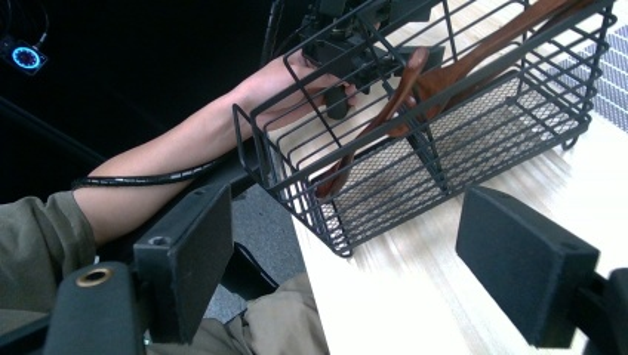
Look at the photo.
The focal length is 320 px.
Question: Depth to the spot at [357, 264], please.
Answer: 28 centimetres.

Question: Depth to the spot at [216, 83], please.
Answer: 112 centimetres.

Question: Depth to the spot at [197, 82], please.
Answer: 110 centimetres.

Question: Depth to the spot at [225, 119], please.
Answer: 33 centimetres.

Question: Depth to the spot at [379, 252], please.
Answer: 27 centimetres.

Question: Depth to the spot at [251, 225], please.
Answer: 128 centimetres.

